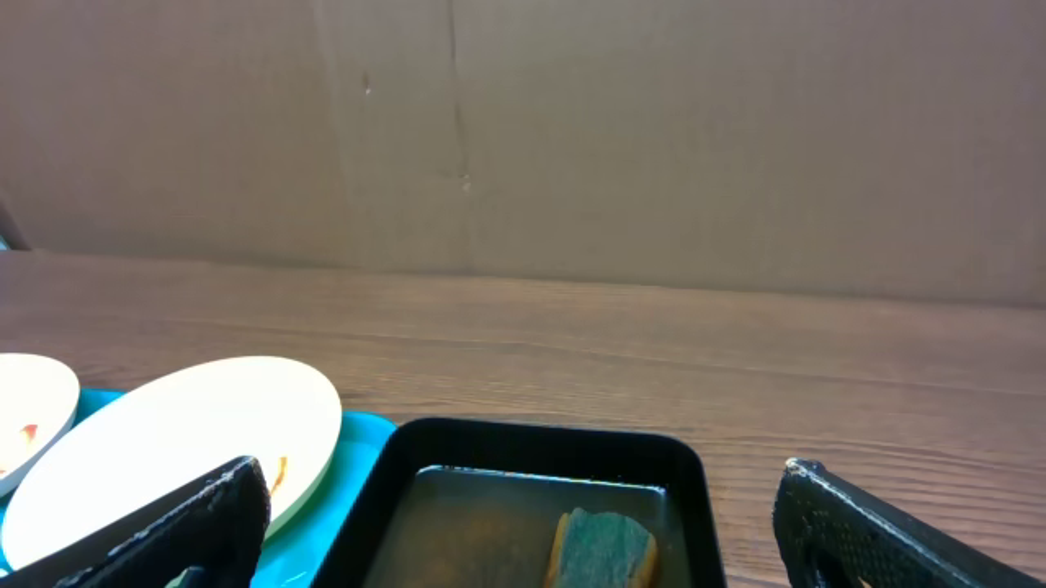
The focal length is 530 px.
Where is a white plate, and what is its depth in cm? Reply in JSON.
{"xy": [245, 405], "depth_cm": 38.8}
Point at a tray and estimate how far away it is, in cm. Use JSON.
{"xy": [474, 484], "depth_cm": 33.6}
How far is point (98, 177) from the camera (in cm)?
72.1
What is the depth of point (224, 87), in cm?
61.5
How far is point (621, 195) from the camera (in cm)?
58.4
